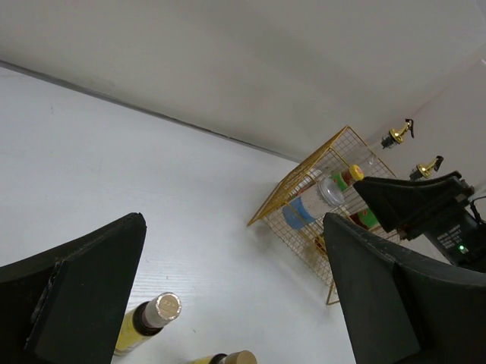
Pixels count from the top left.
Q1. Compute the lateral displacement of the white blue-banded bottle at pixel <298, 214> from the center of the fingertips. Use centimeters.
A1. 10.8cm to the right

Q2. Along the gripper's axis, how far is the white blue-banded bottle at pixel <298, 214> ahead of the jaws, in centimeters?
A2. 23.6cm

